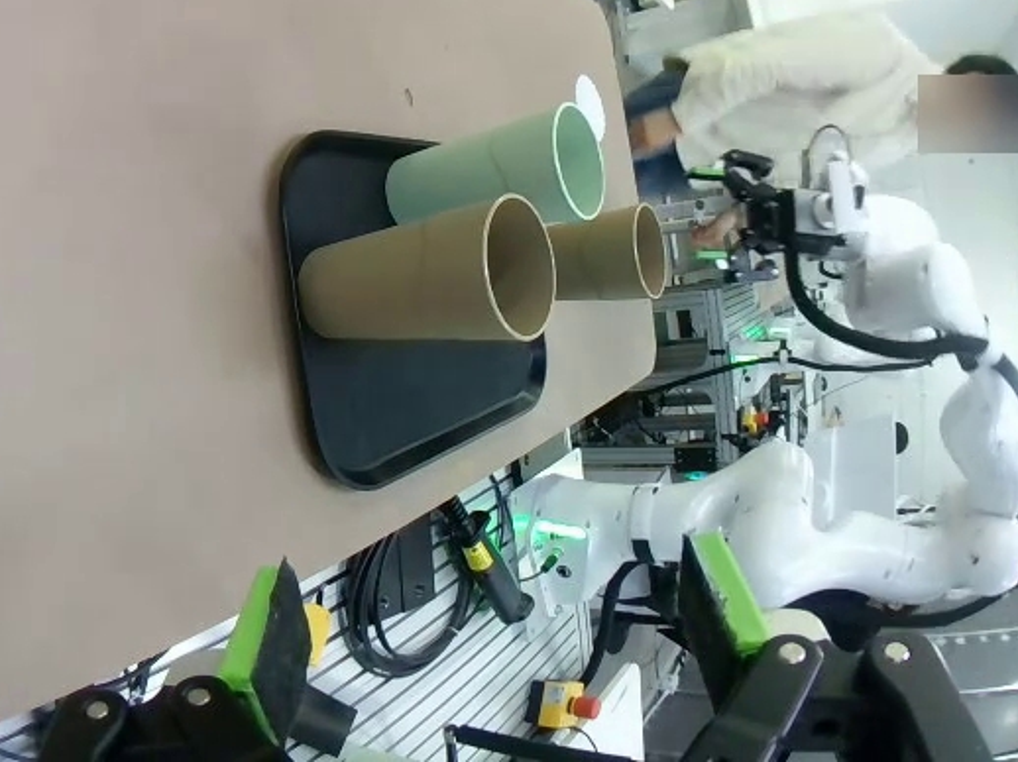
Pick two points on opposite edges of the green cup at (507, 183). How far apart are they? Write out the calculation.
Physical size ≈ 17.1 cm
Opposite edges: (395, 220), (600, 153)
Size in pixels = √((600 − 395)² + (220 − 153)²) = 216 px
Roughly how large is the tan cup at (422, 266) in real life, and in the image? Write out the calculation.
Physical size ≈ 16.7 cm
Opposite edges: (303, 265), (553, 268)
Size in pixels = √((553 − 303)² + (268 − 265)²) = 250 px
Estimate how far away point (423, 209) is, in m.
0.549
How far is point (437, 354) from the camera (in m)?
0.607
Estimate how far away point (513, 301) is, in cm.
45.7
